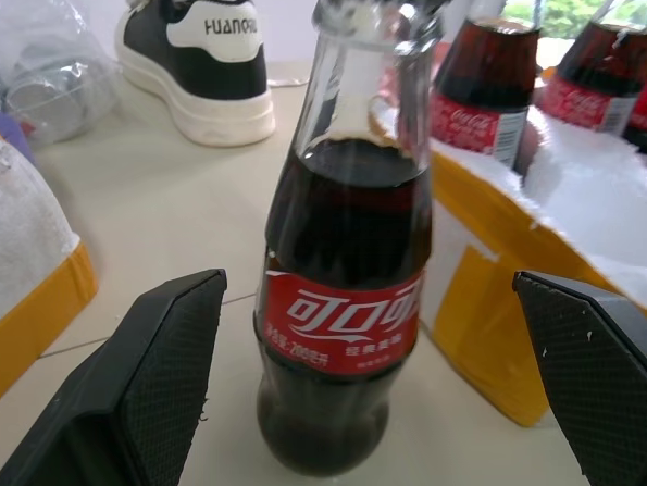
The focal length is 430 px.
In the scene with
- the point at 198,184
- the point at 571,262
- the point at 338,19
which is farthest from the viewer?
the point at 198,184

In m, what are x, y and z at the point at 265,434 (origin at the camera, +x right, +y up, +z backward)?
(-0.024, -0.080, -0.177)

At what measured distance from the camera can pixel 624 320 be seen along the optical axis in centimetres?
6.9

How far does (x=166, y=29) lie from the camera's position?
35.7cm

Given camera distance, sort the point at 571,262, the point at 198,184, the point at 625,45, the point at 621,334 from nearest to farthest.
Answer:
the point at 621,334
the point at 571,262
the point at 625,45
the point at 198,184

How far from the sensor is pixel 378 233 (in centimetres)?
11.0

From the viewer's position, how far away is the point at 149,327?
0.069m

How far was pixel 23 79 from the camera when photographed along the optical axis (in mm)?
326

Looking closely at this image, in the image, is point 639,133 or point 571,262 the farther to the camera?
point 639,133

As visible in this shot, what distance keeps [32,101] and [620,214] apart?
1.294ft

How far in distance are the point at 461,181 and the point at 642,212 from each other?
3.06 inches

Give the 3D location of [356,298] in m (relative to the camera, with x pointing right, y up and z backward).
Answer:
(0.009, -0.015, -0.116)

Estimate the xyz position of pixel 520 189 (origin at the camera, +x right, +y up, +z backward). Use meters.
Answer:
(0.076, 0.021, -0.164)

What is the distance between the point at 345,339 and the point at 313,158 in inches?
2.05

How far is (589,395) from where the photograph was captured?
0.236 ft

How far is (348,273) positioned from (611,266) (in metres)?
0.087

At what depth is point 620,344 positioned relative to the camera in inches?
2.58

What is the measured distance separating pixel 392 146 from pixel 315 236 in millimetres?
30

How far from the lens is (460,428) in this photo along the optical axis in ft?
0.627

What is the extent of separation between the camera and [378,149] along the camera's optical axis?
0.346 ft

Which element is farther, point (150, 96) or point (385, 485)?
point (150, 96)

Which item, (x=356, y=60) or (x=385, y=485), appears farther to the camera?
(x=385, y=485)

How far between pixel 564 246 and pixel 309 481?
131 millimetres
